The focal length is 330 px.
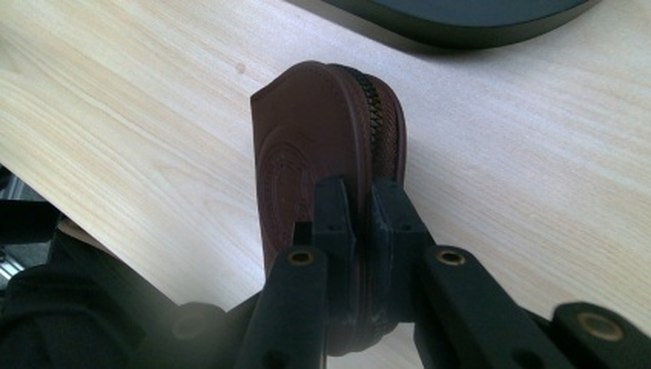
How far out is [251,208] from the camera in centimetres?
19.5

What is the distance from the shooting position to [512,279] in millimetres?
160

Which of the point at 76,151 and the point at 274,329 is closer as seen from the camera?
the point at 274,329

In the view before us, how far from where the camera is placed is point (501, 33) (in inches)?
5.33

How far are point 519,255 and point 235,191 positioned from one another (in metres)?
0.15

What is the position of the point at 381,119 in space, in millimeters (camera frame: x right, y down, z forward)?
(16, -19, 96)

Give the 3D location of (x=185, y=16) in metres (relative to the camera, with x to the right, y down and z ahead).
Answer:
(-0.084, -0.101, 0.199)

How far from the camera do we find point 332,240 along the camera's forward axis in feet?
0.25

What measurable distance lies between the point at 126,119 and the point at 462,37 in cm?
20.3

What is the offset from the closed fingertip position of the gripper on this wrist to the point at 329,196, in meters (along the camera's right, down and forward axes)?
(-0.008, -0.003, -0.022)

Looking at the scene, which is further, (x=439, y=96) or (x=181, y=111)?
(x=181, y=111)

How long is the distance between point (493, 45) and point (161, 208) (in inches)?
8.13

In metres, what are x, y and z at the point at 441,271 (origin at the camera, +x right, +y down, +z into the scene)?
(0.023, 0.017, 0.066)

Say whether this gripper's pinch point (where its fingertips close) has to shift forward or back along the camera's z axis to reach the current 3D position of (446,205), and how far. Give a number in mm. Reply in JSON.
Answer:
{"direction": "forward", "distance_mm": 54}

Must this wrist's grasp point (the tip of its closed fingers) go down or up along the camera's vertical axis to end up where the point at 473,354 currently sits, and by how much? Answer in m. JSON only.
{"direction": "down", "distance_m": 0.019}

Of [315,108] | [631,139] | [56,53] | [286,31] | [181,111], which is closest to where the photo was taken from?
[315,108]

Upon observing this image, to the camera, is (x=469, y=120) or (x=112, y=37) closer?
(x=469, y=120)

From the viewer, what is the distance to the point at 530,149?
0.507 ft

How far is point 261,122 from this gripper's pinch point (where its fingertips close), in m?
0.06

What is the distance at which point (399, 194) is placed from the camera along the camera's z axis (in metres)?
0.09

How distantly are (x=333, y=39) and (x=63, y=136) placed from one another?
200mm

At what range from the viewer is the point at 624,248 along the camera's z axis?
14.8cm

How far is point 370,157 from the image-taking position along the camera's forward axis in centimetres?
9.5

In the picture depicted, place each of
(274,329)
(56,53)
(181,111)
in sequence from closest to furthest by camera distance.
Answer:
(274,329), (181,111), (56,53)

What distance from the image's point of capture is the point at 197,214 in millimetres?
206

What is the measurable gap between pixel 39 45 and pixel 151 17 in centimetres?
9.6

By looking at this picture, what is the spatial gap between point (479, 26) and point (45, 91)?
27.8cm
